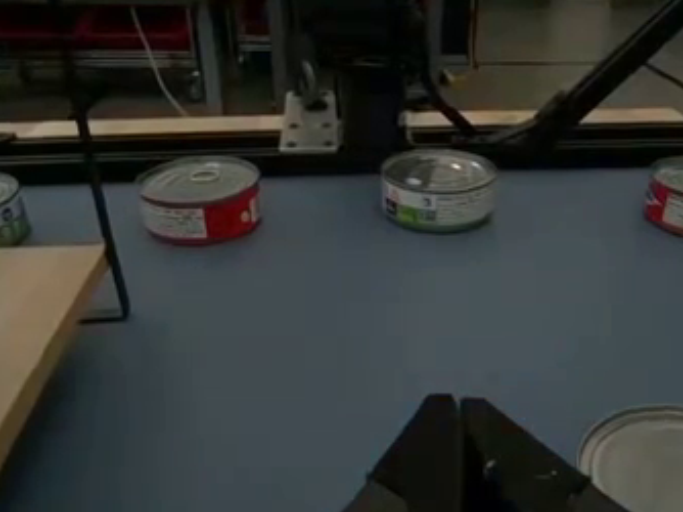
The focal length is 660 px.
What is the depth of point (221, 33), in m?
2.932
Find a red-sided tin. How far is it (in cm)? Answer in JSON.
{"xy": [201, 189], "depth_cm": 44.8}
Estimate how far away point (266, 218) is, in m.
0.487
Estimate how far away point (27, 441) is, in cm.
29.2
